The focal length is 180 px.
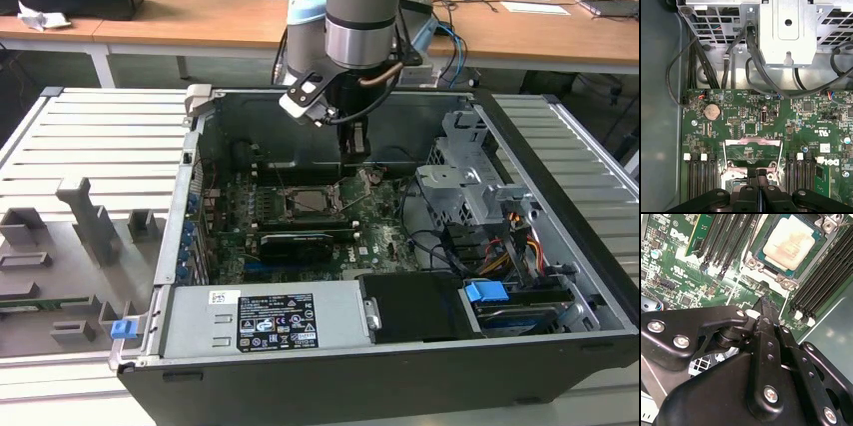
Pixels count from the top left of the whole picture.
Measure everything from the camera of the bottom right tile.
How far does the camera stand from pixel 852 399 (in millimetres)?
86

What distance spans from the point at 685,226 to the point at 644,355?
0.523 feet

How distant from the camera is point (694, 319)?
0.09m

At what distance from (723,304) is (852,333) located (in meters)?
0.15

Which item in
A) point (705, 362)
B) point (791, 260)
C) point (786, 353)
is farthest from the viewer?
point (705, 362)

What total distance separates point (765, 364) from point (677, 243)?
0.17 m

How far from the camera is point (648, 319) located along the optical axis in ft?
0.23

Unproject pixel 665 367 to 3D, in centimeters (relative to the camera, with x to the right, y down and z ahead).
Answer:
(-3.1, 1.8, 6.7)

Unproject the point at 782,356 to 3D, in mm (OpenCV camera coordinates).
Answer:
(21, 22, 106)

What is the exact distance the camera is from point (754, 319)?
0.13 metres

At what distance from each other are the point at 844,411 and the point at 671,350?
3.43 inches

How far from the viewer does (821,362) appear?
106 mm

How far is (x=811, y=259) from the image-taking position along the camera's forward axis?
7.53 inches

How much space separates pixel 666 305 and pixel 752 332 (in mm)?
164

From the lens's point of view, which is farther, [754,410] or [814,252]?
[814,252]

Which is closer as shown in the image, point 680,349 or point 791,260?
point 680,349

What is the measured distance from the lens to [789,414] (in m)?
0.07

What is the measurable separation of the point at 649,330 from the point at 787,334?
9.1cm

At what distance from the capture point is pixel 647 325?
6.8cm

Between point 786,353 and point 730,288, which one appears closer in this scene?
point 786,353

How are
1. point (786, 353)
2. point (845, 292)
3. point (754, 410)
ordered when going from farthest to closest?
point (845, 292) > point (786, 353) > point (754, 410)

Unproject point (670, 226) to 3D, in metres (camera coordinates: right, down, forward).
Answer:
(-0.078, -0.097, 0.181)

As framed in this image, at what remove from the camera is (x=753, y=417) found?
0.06 m
